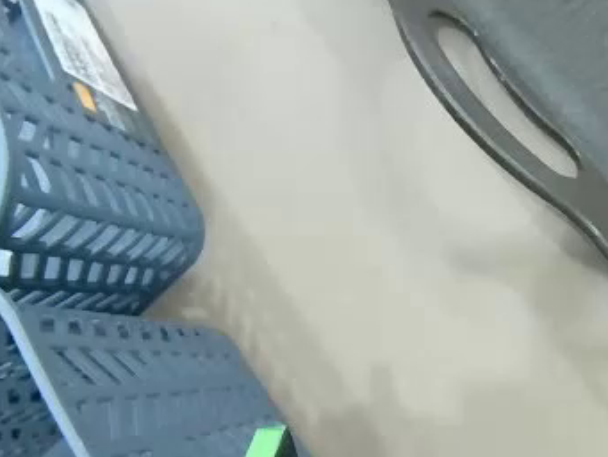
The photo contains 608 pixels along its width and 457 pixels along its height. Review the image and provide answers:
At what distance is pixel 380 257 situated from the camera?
25.6 cm

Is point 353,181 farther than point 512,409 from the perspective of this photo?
Yes

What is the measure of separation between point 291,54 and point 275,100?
0.073 ft

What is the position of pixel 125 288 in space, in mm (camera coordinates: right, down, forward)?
(-73, 24, 257)

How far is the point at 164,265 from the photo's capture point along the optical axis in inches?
10.53

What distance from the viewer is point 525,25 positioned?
0.240m

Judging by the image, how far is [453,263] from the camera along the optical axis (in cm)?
24.4

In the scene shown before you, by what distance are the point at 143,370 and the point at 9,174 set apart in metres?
0.075

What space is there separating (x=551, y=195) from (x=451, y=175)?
0.174ft

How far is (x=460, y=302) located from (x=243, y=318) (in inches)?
3.68

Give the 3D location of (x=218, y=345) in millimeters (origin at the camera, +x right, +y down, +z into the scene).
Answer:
(-36, 48, 264)

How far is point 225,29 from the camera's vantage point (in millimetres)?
299

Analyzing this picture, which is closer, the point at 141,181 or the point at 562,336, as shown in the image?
the point at 562,336

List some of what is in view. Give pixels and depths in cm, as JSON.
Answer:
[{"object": "basket label", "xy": [73, 41], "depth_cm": 27.9}]

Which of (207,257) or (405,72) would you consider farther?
(207,257)

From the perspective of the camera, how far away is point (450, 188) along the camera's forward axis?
0.812 ft

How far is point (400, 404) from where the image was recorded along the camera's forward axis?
24.6cm

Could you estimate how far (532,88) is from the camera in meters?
0.236
